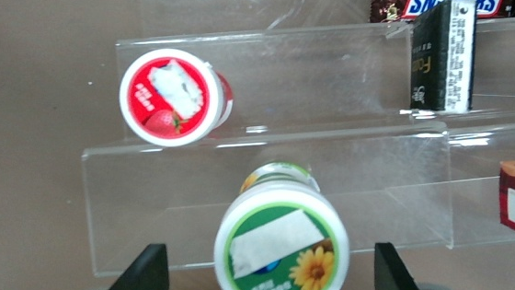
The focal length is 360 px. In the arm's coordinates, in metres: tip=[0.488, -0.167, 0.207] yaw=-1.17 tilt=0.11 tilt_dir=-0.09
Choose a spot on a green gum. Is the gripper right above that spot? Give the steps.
Green gum: pixel (281, 250)
Going straight down, the gripper lands at: (272, 248)
Offset right in the picture ~ 0.004 m
Offset up in the picture ~ 0.005 m
Picture right, in the arm's axes = (cos(yaw), sin(yaw)) = (cos(-1.17), sin(-1.17)) = (0.390, -0.921)
Picture up, in the arm's axes = (-sin(yaw), cos(yaw)) = (0.921, 0.390)
Move = offset right * picture right + offset up * picture up = 0.004 * (0.390, -0.921) + 0.005 * (0.921, 0.390) = (0.006, -0.002) m
New position = tip + move = (0.488, -0.167) + (0.006, -0.002) = (0.494, -0.169) m
Distance to move = sqrt(0.006**2 + (-0.002)**2) = 0.006 m
Lined up (within 0.02 m)? 0.006 < 0.02, so yes
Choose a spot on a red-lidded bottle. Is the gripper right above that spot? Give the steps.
Red-lidded bottle: pixel (171, 97)
Going straight down, the gripper lands at: (272, 248)
Offset right in the picture ~ -0.055 m
Offset up in the picture ~ 0.069 m
Picture right, in the arm's axes = (cos(yaw), sin(yaw)) = (cos(-1.17), sin(-1.17)) = (0.390, -0.921)
Picture up, in the arm's axes = (-sin(yaw), cos(yaw)) = (0.921, 0.390)
Move = offset right * picture right + offset up * picture up = -0.055 * (0.390, -0.921) + 0.069 * (0.921, 0.390) = (0.042, 0.078) m
New position = tip + move = (0.488, -0.167) + (0.042, 0.078) = (0.530, -0.089) m
Distance to move = sqrt(0.042**2 + 0.078**2) = 0.089 m
Lined up (within 0.02 m)? 0.089 >= 0.02, so no
